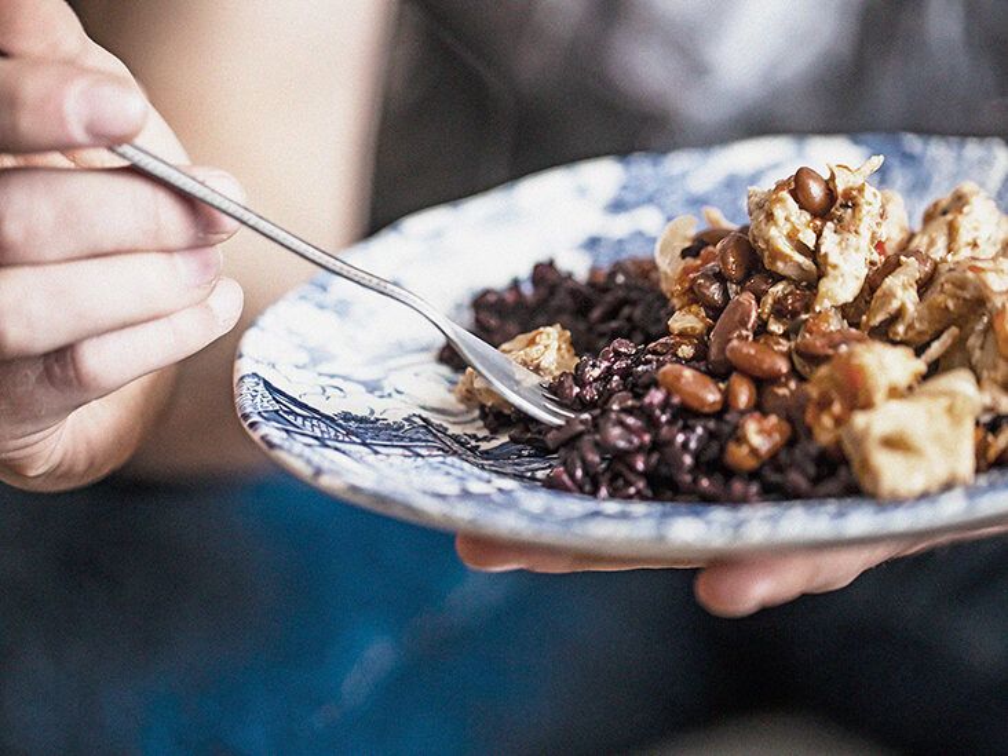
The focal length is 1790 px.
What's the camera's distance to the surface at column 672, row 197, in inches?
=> approx. 26.7 inches
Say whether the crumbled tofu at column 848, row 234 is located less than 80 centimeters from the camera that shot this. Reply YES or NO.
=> YES
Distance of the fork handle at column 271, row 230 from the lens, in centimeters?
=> approx. 46.1 centimeters
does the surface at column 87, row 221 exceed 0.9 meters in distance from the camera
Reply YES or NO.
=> NO
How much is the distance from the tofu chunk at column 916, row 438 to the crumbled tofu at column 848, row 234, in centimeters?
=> approx. 9.6 centimeters
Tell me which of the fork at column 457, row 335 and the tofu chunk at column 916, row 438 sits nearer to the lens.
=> the tofu chunk
